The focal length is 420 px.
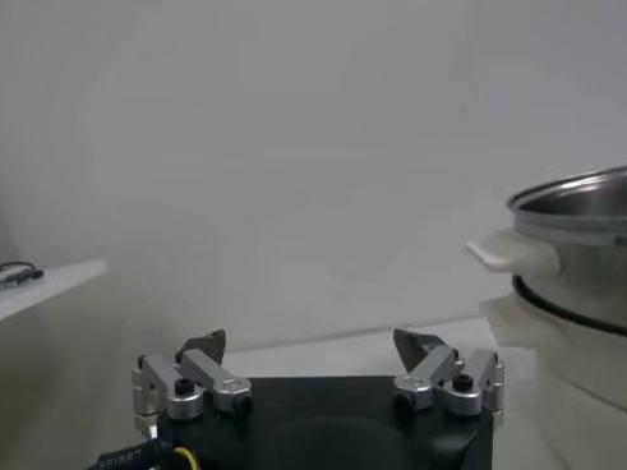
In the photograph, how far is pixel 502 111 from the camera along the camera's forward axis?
0.633m

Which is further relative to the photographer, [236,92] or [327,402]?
[236,92]

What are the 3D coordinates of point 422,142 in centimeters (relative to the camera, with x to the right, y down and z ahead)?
(16.2, -13.9, 65.0)

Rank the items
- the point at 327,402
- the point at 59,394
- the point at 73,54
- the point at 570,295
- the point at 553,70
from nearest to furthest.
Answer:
1. the point at 327,402
2. the point at 570,295
3. the point at 553,70
4. the point at 73,54
5. the point at 59,394

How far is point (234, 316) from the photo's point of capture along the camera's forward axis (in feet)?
2.363

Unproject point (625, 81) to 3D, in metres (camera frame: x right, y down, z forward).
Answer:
(0.429, -0.212, 0.612)

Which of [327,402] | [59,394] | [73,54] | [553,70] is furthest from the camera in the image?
[59,394]

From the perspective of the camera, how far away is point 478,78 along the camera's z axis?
62.9 centimetres

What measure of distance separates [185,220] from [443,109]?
44.2 cm

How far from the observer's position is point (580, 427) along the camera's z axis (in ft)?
1.017

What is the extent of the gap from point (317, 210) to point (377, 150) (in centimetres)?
13.1

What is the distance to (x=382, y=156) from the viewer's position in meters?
0.657

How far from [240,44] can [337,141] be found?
21.1 cm

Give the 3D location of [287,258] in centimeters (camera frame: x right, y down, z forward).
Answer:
(-4.3, 3.9, 69.6)

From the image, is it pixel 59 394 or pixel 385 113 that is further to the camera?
pixel 59 394

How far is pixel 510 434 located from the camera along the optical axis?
400 millimetres

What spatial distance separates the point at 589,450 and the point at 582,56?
533 millimetres

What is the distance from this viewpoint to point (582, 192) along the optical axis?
1.423 feet

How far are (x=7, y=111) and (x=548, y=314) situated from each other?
2.738ft

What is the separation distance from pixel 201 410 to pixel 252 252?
55.0 centimetres

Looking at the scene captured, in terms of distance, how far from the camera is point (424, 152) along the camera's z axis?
652mm

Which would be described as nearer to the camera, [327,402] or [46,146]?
[327,402]

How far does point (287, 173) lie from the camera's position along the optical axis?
67.2cm
